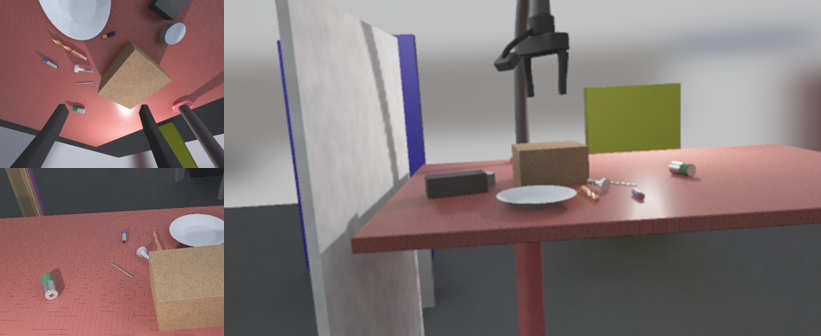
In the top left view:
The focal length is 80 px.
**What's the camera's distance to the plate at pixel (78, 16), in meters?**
About 0.225 meters from the camera.

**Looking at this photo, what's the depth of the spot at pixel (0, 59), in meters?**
Somewhere near 0.313 meters.

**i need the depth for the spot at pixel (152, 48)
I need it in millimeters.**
Approximately 271 millimeters.

